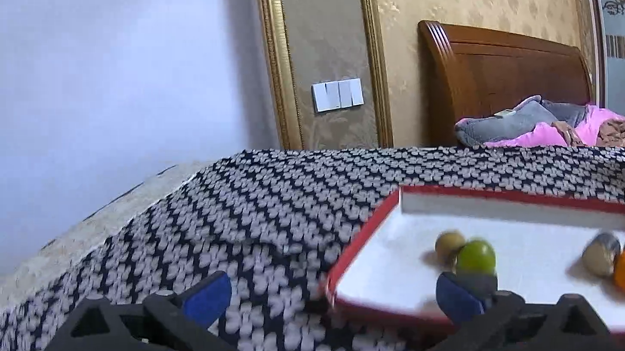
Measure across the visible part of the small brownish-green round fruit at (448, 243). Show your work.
Actual size ≈ 3.2 cm
Edges: (437, 259), (458, 231)
Size in the image = √((458 - 437)² + (259 - 231)²) = 35 px
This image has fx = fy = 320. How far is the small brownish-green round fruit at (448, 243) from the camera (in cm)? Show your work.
Depth = focal length · actual size / size in the image = 320 · 3.2 / 35 = 29.3 cm
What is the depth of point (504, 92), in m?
1.310
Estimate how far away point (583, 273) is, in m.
0.224
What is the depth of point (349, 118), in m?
1.051
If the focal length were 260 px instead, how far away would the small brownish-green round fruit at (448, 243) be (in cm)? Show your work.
Depth = focal length · actual size / size in the image = 260 · 3.2 / 35 = 23.8 cm
